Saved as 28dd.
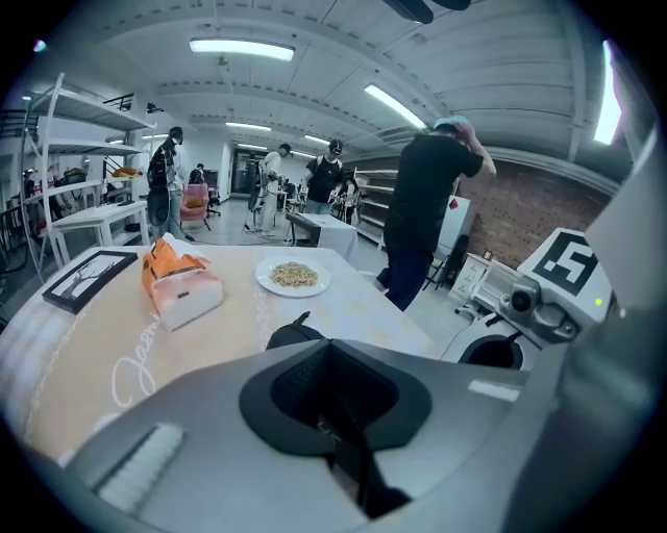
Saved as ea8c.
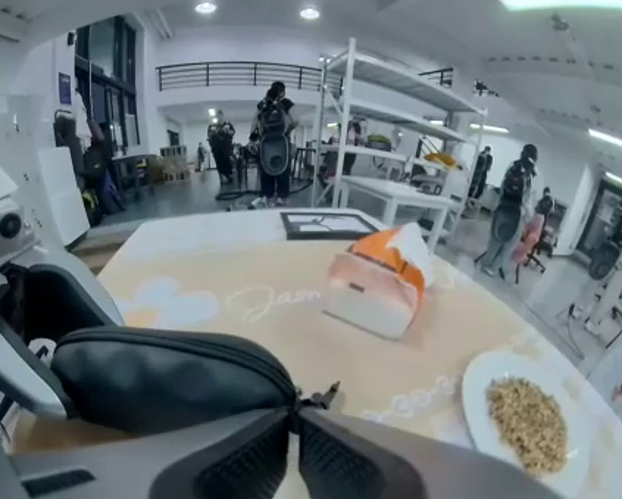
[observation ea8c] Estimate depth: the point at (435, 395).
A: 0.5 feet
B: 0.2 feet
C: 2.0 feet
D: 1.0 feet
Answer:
A
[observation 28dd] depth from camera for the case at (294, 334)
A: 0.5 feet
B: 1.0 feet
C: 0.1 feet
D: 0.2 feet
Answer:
A
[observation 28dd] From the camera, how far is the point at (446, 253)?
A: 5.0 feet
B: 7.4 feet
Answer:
B
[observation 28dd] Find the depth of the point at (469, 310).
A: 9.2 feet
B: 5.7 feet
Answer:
B
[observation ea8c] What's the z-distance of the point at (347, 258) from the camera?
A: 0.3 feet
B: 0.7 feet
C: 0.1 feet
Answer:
B
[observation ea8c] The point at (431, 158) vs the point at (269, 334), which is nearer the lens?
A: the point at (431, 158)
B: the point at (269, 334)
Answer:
B
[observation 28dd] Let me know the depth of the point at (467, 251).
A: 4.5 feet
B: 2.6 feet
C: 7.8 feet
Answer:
C
